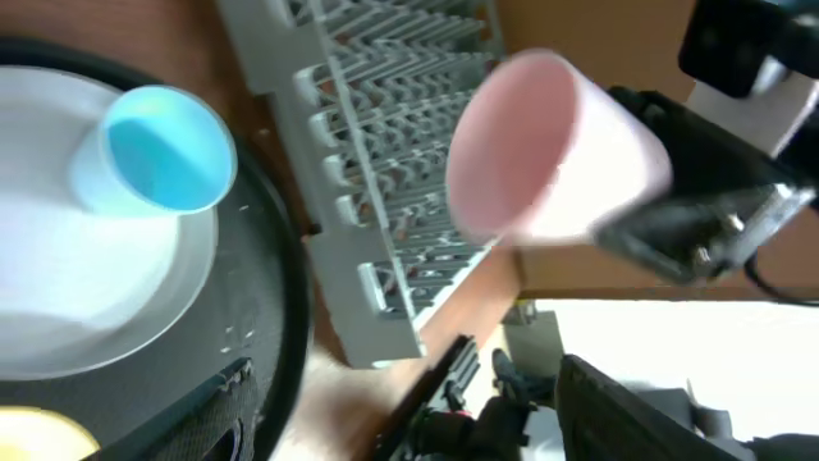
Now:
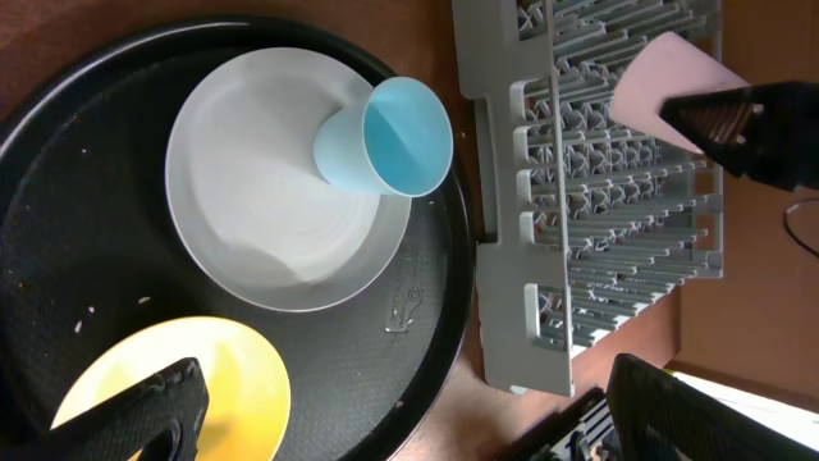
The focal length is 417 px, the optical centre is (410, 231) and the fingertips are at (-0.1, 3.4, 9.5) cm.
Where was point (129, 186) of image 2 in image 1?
out of view
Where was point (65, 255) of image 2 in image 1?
out of view
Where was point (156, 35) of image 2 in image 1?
out of view
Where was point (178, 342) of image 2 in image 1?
out of view
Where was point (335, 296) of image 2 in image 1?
[146, 334]
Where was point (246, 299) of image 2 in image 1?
[22, 374]
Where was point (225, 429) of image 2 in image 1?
out of view
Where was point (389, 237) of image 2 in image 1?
[198, 257]
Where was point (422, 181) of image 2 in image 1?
[208, 193]
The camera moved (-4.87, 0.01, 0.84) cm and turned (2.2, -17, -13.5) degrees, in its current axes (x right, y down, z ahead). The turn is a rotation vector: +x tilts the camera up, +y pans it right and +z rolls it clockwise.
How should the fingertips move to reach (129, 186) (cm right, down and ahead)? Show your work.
Match in image 1: out of view, so can't triangulate
Depth ≈ 25.0 cm
Right of the camera ≈ -17.0 cm
Down from the camera ≈ -2.7 cm
Offset = (right, down, depth) - fingertips = (-17.0, -2.7, 25.0) - (-0.1, 3.4, 9.5) = (-16.9, -6.1, 15.5) cm
Is that point where the fingertips would close? no
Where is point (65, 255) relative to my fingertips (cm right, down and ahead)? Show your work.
Match in image 1: out of view, so can't triangulate
Depth ≈ 23.2 cm
Right of the camera ≈ -19.4 cm
Down from the camera ≈ 1.4 cm
Offset = (right, down, depth) - fingertips = (-19.4, 1.4, 23.2) - (-0.1, 3.4, 9.5) = (-19.3, -2.0, 13.7) cm
Is that point where the fingertips would close? no
